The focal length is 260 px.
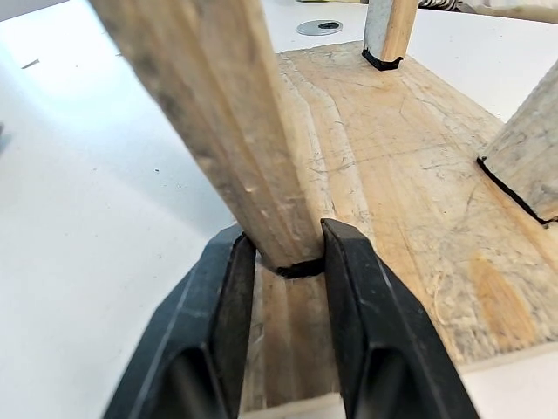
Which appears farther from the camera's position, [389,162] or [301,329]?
[389,162]

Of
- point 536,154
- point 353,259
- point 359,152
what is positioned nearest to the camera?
point 353,259

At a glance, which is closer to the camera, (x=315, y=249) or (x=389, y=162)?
(x=315, y=249)

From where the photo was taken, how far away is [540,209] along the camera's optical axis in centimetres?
9.6

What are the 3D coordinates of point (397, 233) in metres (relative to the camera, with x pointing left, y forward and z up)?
(-0.044, 0.102, -0.006)

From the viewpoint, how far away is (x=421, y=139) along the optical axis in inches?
5.48

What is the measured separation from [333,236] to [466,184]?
77 mm

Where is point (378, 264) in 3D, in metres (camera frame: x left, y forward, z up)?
(-0.023, 0.065, -0.011)

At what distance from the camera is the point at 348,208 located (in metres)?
0.113

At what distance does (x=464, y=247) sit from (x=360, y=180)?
1.94 inches

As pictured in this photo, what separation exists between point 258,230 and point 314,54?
0.226m

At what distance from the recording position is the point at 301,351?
0.081 meters

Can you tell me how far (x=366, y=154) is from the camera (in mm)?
135

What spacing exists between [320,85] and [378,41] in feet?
0.177

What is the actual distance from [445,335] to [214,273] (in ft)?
0.223

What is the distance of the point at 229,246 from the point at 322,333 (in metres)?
0.041

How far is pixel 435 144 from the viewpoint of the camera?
0.135 m

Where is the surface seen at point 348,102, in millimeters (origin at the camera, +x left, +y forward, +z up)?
(-42, 172, 75)

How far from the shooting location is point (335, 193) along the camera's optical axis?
12.0cm

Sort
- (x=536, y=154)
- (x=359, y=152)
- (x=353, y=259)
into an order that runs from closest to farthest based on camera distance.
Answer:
1. (x=353, y=259)
2. (x=536, y=154)
3. (x=359, y=152)

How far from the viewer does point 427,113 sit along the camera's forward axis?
156mm

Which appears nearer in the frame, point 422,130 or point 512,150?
point 512,150

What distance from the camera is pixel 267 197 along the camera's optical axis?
67 millimetres
